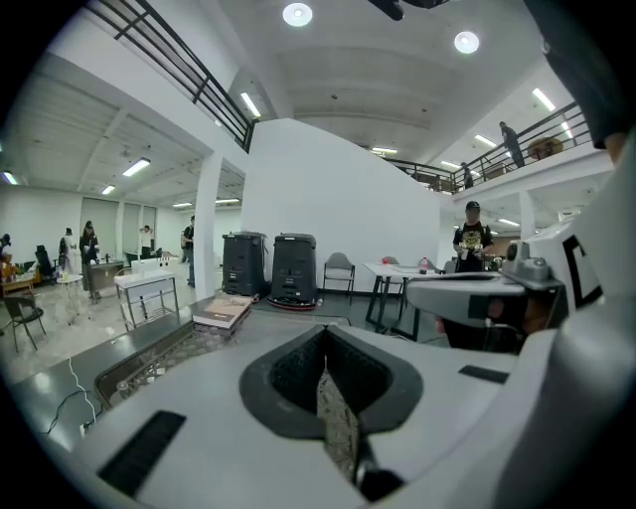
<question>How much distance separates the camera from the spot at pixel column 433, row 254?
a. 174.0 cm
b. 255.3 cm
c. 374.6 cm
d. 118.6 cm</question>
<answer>b</answer>
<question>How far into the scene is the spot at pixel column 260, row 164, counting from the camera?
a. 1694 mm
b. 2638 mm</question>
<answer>b</answer>
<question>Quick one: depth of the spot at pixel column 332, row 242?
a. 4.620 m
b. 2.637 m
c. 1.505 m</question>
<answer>b</answer>
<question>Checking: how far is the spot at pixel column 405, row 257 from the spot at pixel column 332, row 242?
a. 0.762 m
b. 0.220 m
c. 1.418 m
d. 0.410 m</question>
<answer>c</answer>
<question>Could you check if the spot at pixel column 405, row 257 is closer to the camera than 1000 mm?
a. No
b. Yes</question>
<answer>a</answer>
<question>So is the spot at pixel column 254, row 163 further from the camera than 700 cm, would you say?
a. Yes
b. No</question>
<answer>b</answer>
